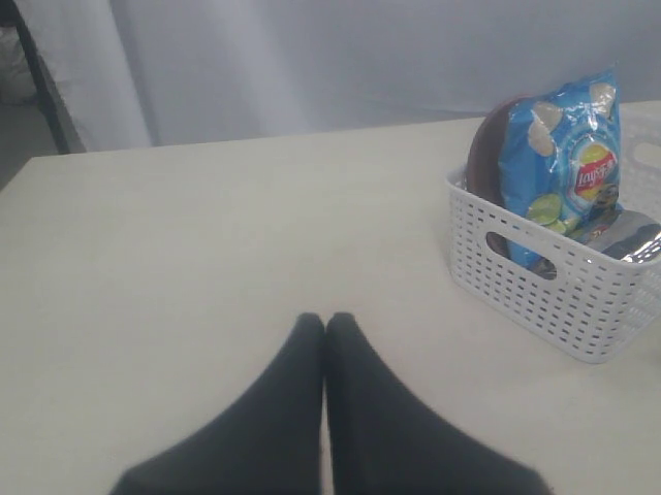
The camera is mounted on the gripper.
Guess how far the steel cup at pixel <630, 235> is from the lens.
About 13.2in

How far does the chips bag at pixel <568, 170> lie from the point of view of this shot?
About 13.3in

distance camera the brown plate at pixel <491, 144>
About 14.5in

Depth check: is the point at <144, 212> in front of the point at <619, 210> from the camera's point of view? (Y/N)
N

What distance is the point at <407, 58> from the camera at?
About 29.9in

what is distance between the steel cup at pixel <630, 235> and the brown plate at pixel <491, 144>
About 4.2in

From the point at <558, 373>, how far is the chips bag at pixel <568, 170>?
About 5.3in

